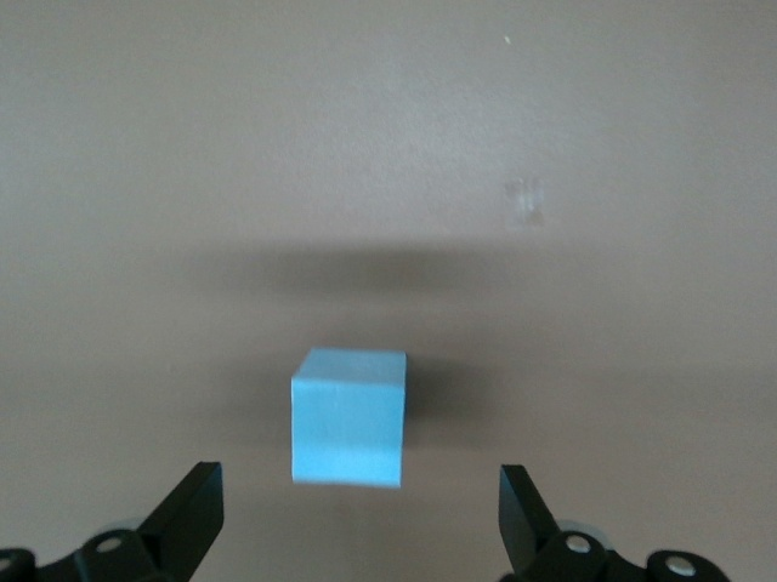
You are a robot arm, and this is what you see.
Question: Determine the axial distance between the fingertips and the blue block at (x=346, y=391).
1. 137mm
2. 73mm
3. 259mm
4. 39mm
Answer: 2

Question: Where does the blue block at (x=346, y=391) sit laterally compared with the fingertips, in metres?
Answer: Left by 0.013m.

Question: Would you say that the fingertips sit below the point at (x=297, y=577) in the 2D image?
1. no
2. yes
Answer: 1

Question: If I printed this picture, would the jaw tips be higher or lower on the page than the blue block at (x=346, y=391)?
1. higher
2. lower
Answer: 2

